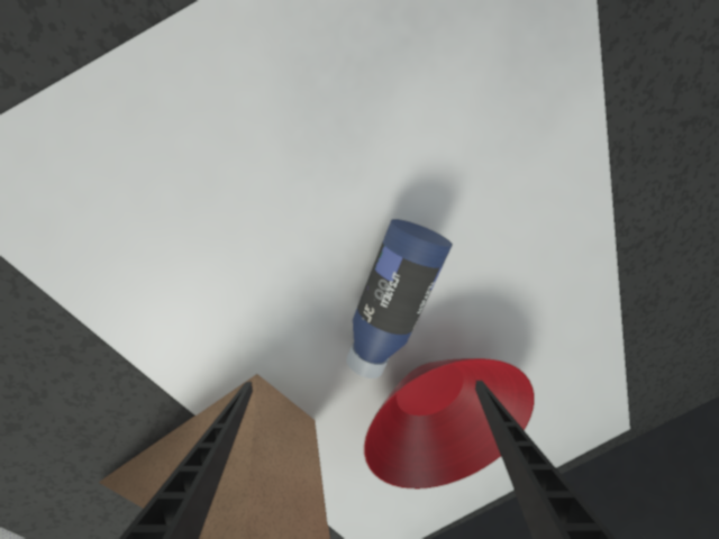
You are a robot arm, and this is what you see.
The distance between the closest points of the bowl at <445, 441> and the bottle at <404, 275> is 1.5 cm.
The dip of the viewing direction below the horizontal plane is 61 deg.
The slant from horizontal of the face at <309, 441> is 90 deg.
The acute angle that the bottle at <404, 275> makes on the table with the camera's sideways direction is 70 deg.
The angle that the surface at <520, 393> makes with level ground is 50 deg.
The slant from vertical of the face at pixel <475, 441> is 42 deg.
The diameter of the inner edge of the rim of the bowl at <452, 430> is 15.1 cm.
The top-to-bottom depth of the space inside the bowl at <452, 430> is 4.6 cm.
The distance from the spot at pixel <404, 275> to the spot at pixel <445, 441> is 21.2 cm.
